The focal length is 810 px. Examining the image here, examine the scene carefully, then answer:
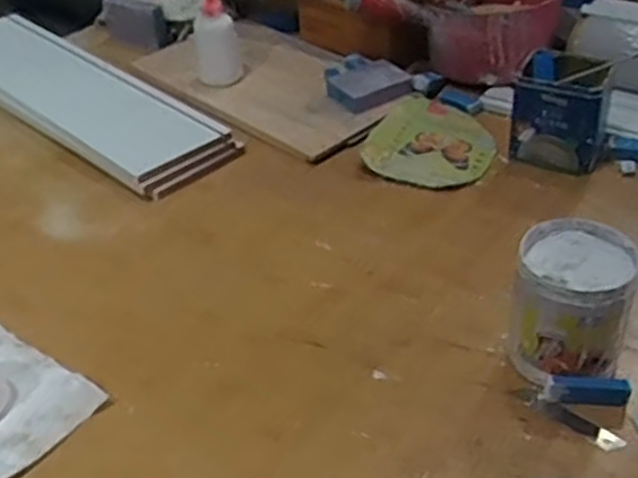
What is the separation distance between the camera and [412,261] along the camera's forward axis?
842mm

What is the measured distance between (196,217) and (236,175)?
3.92 inches

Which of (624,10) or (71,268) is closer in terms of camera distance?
(71,268)

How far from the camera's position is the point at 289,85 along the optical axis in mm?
1147

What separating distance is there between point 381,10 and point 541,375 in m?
0.602

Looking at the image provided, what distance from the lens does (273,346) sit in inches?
30.00

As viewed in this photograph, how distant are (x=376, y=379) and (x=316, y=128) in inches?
16.60

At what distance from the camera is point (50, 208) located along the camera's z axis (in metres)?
0.948

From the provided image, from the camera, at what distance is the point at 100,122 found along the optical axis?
1.176 m

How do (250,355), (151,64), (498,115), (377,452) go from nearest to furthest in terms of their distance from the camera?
(377,452), (250,355), (498,115), (151,64)

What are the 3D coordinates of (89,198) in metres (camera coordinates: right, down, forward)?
(-0.271, -0.048, 0.968)

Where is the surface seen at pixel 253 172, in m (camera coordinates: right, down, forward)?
(-0.080, -0.083, 1.006)

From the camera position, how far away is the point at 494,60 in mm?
1101

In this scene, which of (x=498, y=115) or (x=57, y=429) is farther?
(x=498, y=115)

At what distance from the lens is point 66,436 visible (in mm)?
685

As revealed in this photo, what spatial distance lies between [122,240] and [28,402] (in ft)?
0.765

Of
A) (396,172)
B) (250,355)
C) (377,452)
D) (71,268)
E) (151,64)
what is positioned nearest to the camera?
(377,452)

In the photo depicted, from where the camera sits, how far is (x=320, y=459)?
26.05 inches

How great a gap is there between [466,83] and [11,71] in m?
0.672

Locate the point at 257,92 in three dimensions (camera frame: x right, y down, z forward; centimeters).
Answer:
(-8.6, -20.5, 113.1)

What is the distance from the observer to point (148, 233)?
901 millimetres

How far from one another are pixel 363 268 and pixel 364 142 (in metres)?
0.234
